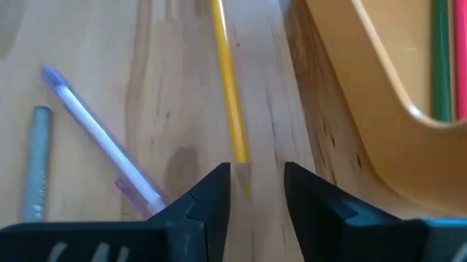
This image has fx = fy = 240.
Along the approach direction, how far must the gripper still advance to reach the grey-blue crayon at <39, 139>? 0.020 metres
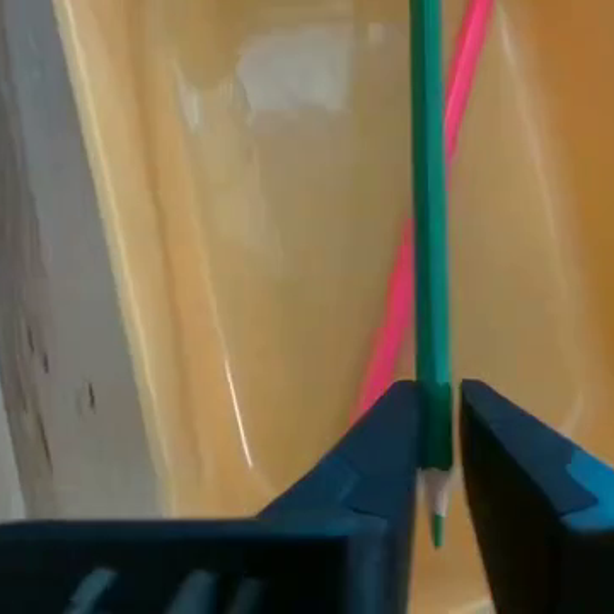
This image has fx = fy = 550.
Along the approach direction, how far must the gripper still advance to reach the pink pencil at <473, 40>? 0.101 metres
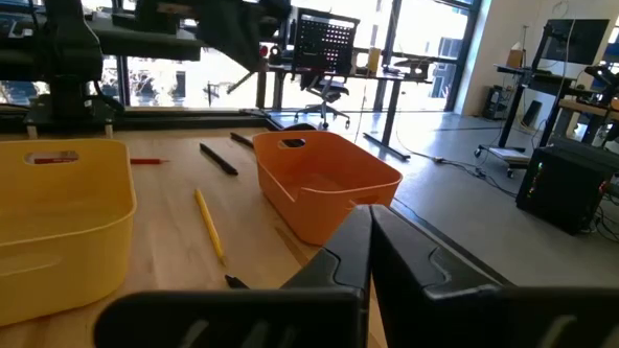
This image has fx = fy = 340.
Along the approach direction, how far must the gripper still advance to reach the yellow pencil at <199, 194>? 0.316 metres
